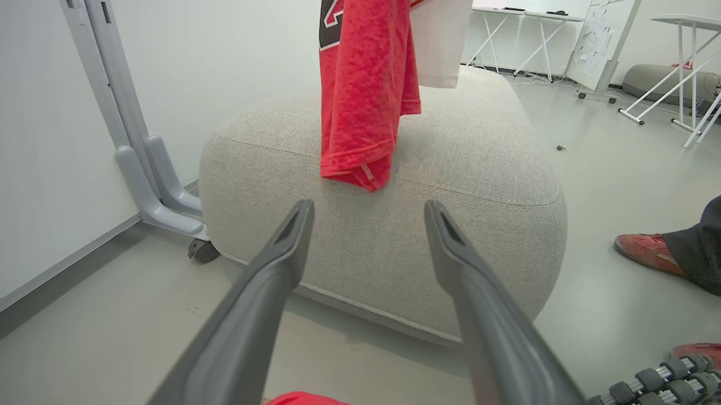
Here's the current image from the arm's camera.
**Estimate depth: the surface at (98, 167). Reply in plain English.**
It's roughly 20.6 inches from the lens.

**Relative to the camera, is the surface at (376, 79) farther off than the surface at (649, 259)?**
no

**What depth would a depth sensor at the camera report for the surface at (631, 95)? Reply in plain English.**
It's 114.0 inches away.

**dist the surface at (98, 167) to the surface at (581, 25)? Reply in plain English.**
About 171.4 inches.

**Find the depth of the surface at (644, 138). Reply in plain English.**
69.0 inches, roughly.

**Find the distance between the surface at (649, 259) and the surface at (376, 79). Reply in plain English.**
~36.1 inches

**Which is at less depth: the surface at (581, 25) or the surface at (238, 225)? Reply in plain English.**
The surface at (238, 225) is in front.

